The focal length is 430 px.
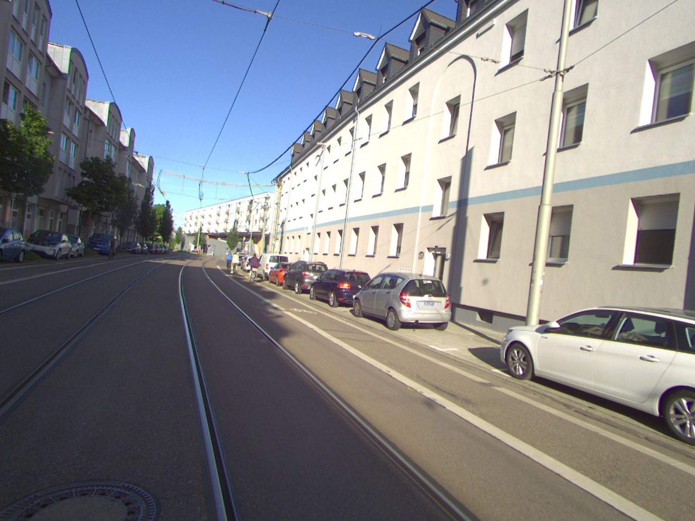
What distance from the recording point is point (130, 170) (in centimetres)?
5929

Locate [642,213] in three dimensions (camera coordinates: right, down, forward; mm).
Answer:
(6745, -1040, 9777)

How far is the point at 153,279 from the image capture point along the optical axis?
18.1 metres

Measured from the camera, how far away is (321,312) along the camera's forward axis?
14.7 metres

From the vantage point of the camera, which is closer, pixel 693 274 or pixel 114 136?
pixel 693 274

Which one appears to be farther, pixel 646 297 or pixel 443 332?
pixel 443 332

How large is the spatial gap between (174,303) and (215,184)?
89.8 feet

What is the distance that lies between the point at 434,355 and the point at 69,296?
8.80m

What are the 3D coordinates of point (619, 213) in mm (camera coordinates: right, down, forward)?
(6298, -1041, 9909)

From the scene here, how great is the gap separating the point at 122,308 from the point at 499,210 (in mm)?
11004

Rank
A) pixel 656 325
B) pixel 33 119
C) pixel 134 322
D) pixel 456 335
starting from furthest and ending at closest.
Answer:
pixel 33 119
pixel 456 335
pixel 134 322
pixel 656 325

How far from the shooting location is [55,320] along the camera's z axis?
24.3 ft

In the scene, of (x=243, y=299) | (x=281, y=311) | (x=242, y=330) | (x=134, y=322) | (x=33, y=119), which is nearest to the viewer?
(x=134, y=322)

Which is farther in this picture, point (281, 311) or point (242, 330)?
point (281, 311)

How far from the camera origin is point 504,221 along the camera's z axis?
14.1 meters

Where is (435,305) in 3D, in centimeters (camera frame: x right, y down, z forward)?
(248, 122, 1202)

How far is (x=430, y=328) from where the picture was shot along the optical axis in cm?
1306

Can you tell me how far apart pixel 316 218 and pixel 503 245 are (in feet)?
68.1

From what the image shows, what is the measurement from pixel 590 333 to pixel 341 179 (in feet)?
74.9

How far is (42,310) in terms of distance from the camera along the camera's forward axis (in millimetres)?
8306

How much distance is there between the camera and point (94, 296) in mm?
10912

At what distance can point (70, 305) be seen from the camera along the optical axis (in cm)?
909

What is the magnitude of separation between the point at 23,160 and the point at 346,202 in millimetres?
16906
